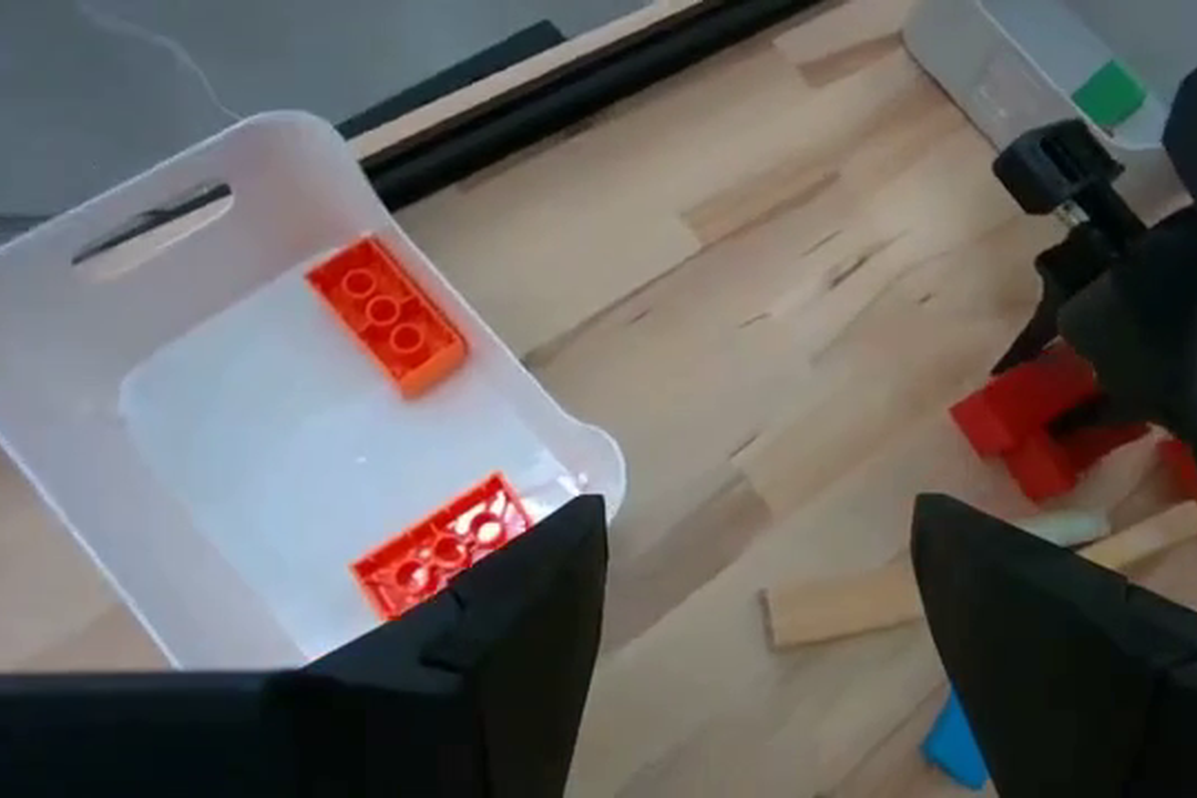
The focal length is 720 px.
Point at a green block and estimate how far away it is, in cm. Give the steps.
Position in the image: (1111, 94)
Edges: (1091, 77), (1130, 116)
Size in the image = sqrt((1130 - 1091)^2 + (116 - 77)^2) = 55 px
True size: about 3.4 cm
Distance from the camera = focal length * true size / size in the image = 720 * 3.4 / 55 = 44.5 cm
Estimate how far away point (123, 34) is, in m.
1.282
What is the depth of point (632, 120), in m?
0.385
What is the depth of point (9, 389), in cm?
23.7
